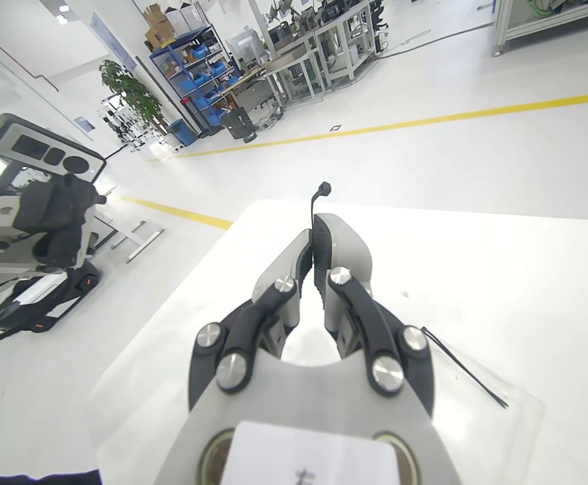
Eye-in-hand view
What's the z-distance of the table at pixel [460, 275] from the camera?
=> 0.30 m.
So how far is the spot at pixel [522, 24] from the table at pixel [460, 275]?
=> 3.00 m.
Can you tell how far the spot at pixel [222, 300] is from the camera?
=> 0.44 m.
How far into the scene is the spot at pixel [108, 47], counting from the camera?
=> 4.04 m.
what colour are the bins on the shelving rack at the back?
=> The bins on the rack are blue.
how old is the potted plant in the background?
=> I can't tell the plant's age from a photo.
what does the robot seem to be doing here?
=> Picking up thin black cable ties
